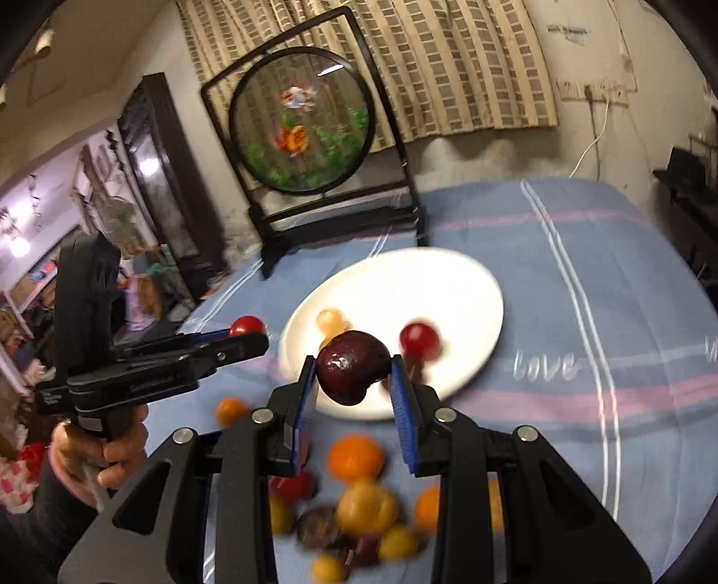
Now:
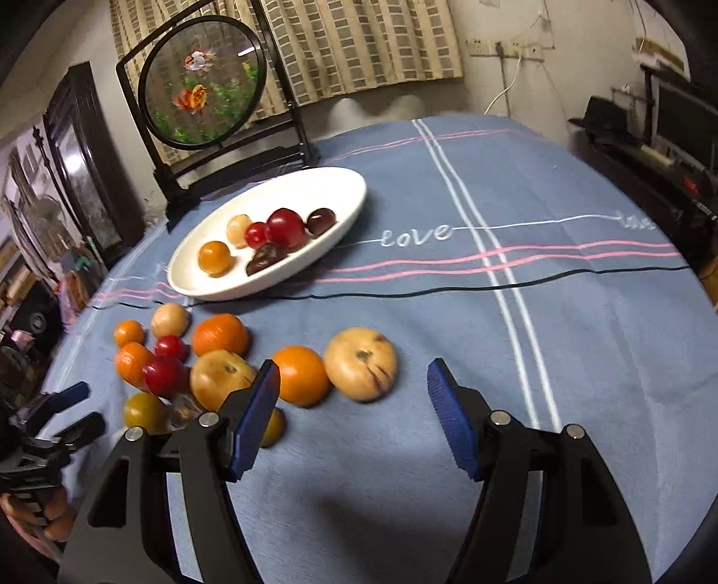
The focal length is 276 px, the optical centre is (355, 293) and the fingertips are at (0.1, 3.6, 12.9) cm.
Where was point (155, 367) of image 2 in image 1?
[287, 483]
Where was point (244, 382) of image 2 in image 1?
[387, 515]
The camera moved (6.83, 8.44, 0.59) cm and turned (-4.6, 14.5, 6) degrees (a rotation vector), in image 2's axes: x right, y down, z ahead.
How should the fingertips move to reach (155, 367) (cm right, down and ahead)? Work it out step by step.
Same point in image 1: (287, 483)
Lens distortion: too large to triangulate
Depth by eye ~ 16.8 cm
Right of the camera ~ -15.6 cm
Down from the camera ~ 5.8 cm
From the fingertips = (right, down, depth) - fingertips = (-15.6, 5.8, 16.8) - (0.1, 3.6, 12.9) = (-15.7, 2.2, 3.9) cm
Is that point where the fingertips would close? no
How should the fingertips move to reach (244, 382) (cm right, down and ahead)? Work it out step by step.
Same point in image 1: (387, 515)
Lens distortion: too large to triangulate
Depth by eye ~ 15.5 cm
Right of the camera ~ -6.9 cm
Down from the camera ~ 5.5 cm
From the fingertips = (right, down, depth) - fingertips = (-6.9, 5.5, 15.5) - (0.1, 3.6, 12.9) = (-7.0, 1.9, 2.6) cm
Is that point where the fingertips would close? no
